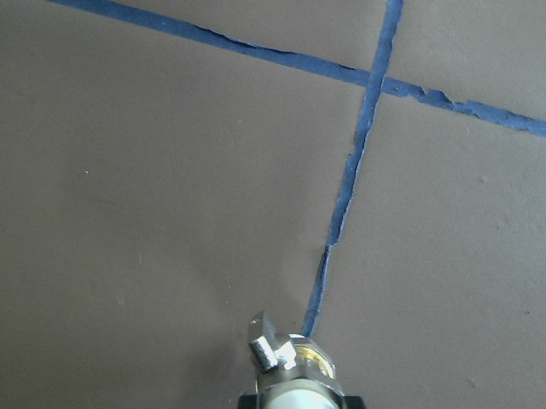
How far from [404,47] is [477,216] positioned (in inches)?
4.54

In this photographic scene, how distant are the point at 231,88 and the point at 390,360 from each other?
195 mm

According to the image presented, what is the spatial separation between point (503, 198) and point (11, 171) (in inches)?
12.01

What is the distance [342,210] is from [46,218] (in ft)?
0.595

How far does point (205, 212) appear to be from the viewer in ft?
0.801

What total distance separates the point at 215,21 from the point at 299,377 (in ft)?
0.687

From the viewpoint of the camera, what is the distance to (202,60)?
0.807ft

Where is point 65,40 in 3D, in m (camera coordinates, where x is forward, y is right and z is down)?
(0.244, -0.128, -0.103)

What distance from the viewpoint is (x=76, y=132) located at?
9.57 inches

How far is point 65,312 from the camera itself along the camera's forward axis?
241 mm

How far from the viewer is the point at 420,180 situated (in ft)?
0.813

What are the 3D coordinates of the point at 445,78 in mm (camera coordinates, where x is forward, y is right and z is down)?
(249, 108, -81)

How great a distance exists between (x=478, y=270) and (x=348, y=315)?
0.283 feet

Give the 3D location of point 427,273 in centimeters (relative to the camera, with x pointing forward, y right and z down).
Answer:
(24.7, 9.6, 4.2)

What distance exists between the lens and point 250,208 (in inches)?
9.63

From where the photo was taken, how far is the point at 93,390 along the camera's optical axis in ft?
0.788

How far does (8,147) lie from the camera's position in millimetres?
242

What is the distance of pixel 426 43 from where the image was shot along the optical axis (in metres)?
0.250
